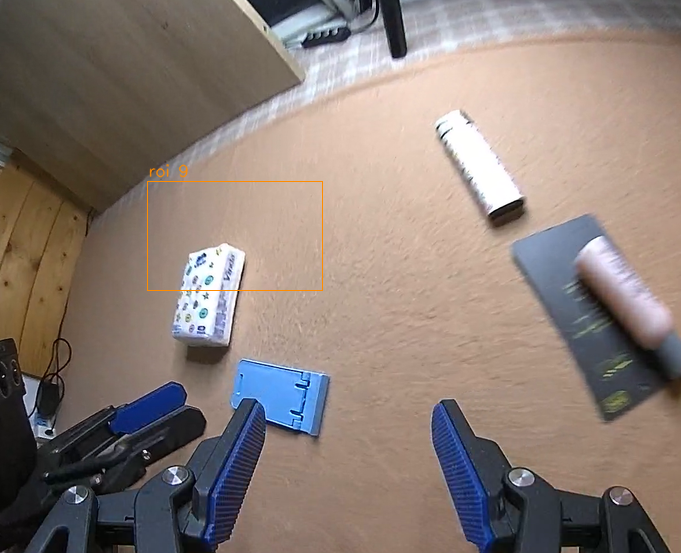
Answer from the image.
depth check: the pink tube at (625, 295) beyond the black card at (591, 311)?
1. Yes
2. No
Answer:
2. No
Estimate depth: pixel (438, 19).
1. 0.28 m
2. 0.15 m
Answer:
1. 0.28 m
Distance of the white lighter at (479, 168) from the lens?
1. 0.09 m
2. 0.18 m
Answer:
2. 0.18 m
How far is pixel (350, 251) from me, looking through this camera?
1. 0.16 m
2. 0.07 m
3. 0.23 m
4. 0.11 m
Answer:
3. 0.23 m
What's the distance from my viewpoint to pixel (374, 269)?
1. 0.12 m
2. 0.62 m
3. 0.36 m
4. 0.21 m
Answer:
4. 0.21 m
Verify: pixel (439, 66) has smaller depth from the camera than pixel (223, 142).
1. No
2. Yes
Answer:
2. Yes
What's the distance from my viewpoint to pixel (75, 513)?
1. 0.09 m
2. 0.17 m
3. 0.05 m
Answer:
3. 0.05 m
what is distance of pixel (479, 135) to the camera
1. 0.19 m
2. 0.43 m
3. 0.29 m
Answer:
1. 0.19 m
